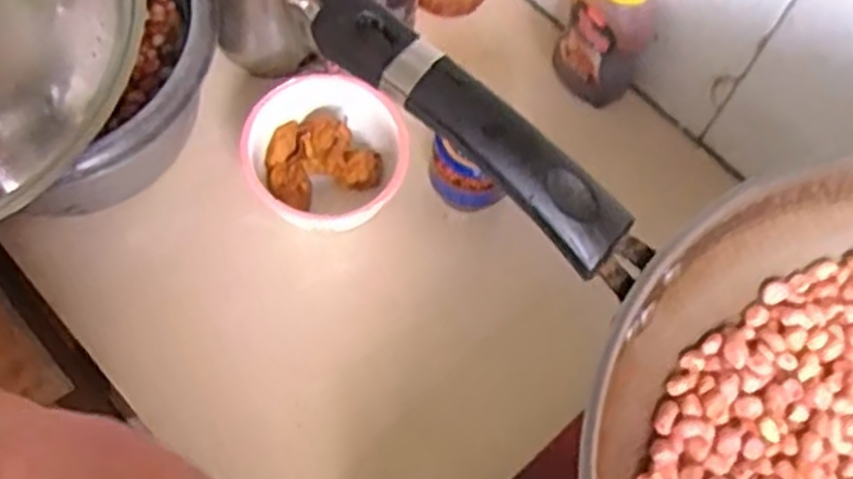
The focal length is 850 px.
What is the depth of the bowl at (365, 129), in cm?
66.6
